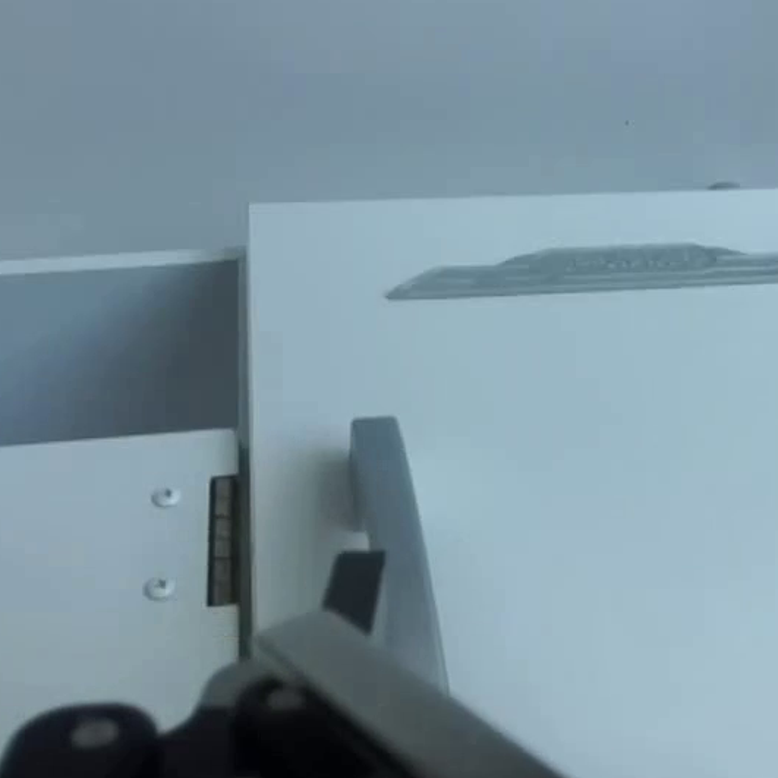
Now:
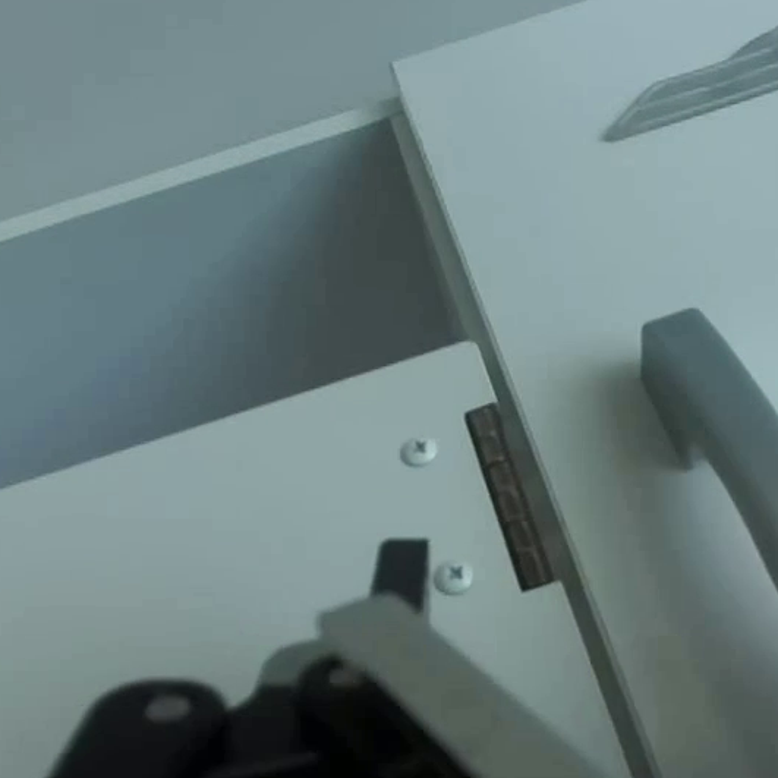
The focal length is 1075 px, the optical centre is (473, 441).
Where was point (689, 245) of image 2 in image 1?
[419, 388]
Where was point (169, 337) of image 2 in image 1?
[12, 392]
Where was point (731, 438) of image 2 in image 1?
[377, 510]
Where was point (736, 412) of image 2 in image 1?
[387, 494]
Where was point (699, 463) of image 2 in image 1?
[363, 528]
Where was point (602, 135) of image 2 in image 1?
[386, 293]
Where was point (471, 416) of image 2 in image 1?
[215, 480]
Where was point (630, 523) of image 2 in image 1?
[303, 570]
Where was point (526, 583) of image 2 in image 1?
[212, 602]
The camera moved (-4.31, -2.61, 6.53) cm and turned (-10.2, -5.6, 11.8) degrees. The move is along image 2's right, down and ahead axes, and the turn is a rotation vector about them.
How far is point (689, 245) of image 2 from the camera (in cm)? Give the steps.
In image 1: (419, 388)
Lens distortion: small
Corrected for the turn = (419, 388) rotated by (10.2, 5.6, -11.8) degrees = (494, 195)
Shift in x = 494 - 689 = -195 px
Pixels from centre = 494 - 473 = 21 px
Depth = (focal length * move right - pixels from centre * move ahead) / shift = (1075 * (-4.31) - 21 * 6.53) / (-195) = (-4633.25 - 137.13) / (-195) = -4770.38 / (-195) = 24.5 cm
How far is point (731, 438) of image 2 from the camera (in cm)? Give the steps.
In image 1: (377, 510)
Lens distortion: small
Corrected for the turn = (377, 510) rotated by (10.2, 5.6, -11.8) degrees = (478, 327)
Shift in x = 478 - 731 = -253 px
Pixels from centre = 478 - 473 = 5 px
Depth = (focal length * move right - pixels from centre * move ahead) / shift = (1075 * (-4.31) - 5 * 6.53) / (-253) = (-4633.25 - 32.65) / (-253) = -4665.9 / (-253) = 18.4 cm
